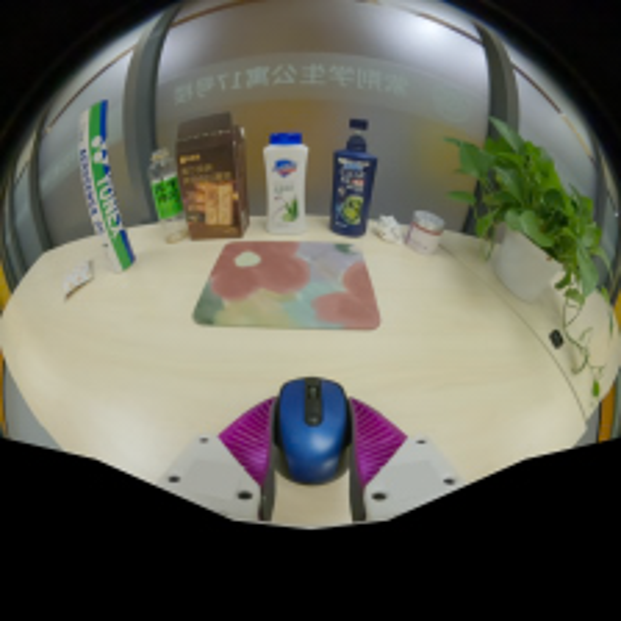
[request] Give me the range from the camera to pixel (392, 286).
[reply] 36.9cm.
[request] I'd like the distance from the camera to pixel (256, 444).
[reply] 9.6cm.
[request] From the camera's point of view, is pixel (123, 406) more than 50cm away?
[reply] Nope.
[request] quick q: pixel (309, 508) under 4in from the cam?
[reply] Nope.
